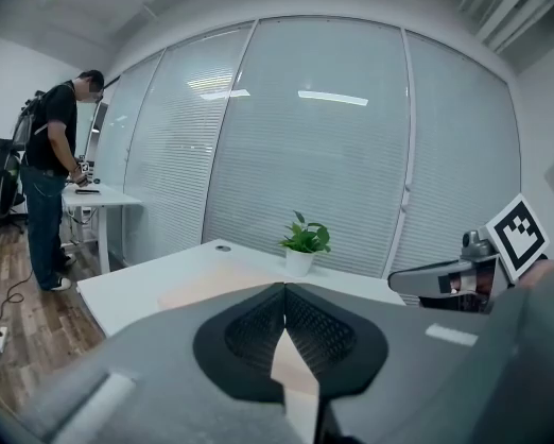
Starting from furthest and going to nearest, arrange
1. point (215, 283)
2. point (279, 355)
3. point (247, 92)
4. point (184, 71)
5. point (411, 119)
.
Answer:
point (184, 71), point (247, 92), point (411, 119), point (215, 283), point (279, 355)

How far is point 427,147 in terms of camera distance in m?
0.604

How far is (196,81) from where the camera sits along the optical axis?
34.70 inches

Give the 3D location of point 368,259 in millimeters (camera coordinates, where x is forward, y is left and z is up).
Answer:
(758, -475, -204)

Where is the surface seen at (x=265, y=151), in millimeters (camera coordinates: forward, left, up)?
(819, 63, 384)

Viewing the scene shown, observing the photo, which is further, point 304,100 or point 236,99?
point 236,99

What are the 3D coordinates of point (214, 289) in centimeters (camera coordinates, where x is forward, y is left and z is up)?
(39.9, 16.4, -18.0)

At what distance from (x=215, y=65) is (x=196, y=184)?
0.925 metres

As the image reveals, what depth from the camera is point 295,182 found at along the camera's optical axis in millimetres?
802

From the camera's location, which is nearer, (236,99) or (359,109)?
(359,109)

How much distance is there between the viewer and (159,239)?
1.113m

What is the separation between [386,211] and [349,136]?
43.3 centimetres

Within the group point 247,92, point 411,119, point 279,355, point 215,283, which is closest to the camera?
point 279,355

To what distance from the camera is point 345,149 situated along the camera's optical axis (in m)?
0.719

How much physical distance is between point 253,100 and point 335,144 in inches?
22.28

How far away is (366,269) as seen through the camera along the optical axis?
2.515ft

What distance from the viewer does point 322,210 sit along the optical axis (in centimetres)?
78.7

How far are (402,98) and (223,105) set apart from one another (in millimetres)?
1090

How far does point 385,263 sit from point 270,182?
75.6cm

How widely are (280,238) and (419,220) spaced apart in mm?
754

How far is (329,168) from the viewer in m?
0.752

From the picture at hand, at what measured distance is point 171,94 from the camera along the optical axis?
37.49 inches
